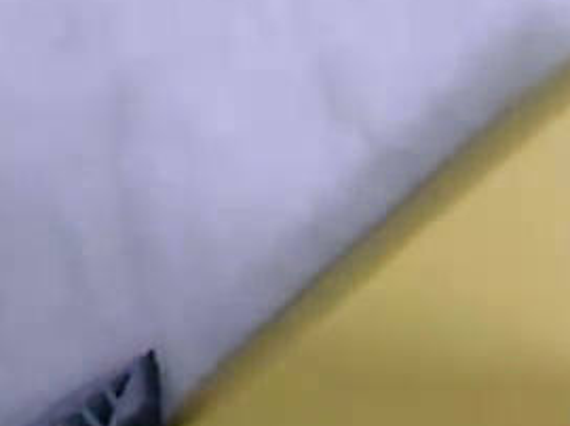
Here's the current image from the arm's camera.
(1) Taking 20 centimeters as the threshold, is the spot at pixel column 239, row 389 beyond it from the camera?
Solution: No
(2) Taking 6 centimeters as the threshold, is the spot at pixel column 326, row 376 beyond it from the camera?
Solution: Yes
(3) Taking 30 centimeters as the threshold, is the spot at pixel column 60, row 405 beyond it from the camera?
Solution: No
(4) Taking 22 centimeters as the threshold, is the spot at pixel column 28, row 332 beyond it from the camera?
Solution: No
